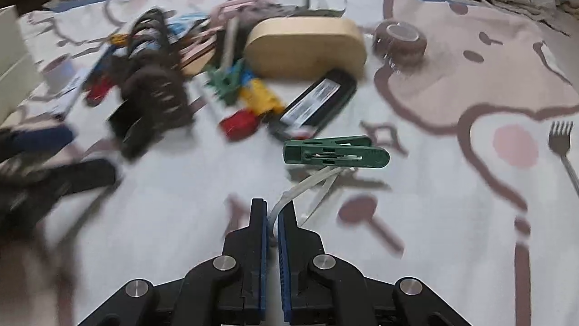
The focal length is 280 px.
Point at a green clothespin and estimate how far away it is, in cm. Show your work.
Position in the image: (351, 152)
Edge pixels: (283, 148), (387, 152)
Size in pixels = √((387 − 283)² + (152 − 148)²) = 104 px
Actual size ≈ 5.1 cm
Distance from the camera = focal length × actual size ÷ size in pixels = 280 × 5.1 ÷ 104 = 13.7 cm
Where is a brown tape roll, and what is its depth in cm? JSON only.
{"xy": [401, 43], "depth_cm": 19.9}
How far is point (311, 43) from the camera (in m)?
0.187
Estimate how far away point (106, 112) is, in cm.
20.2
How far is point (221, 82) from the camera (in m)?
0.185
